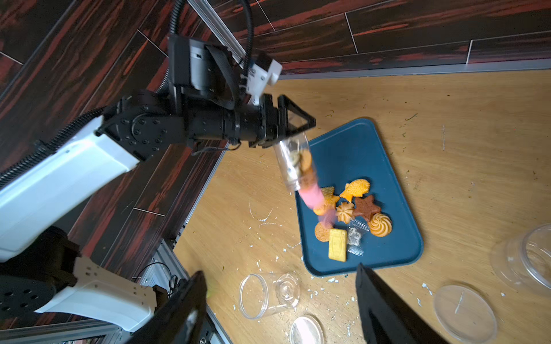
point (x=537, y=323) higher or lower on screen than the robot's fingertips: lower
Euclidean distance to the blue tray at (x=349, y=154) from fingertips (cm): 40.8
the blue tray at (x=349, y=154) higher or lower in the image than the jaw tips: higher
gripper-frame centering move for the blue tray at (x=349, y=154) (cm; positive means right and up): [16.3, -8.5]
